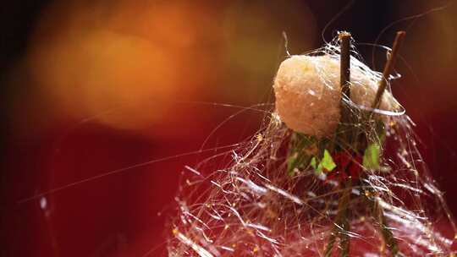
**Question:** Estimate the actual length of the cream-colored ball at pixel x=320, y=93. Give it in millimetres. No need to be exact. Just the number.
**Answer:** 30

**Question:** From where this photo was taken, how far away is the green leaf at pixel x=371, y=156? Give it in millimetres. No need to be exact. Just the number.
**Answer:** 212

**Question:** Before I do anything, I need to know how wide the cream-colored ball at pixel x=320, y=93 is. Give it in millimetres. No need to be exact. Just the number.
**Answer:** 21

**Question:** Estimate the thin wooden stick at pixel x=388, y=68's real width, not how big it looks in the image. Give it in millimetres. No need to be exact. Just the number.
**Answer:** 2

